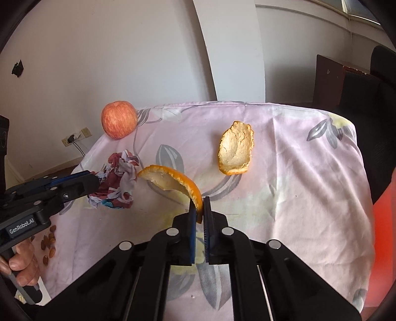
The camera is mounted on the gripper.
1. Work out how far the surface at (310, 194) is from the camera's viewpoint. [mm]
The depth is 127 millimetres.
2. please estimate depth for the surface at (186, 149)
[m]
About 0.217 metres.
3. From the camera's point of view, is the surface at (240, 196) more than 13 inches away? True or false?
False
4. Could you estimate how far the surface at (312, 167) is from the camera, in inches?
It's 5.7 inches away.
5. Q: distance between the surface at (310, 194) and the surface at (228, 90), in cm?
My estimate is 71.2 centimetres.
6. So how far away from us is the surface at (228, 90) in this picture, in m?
I'd say 0.711 metres.
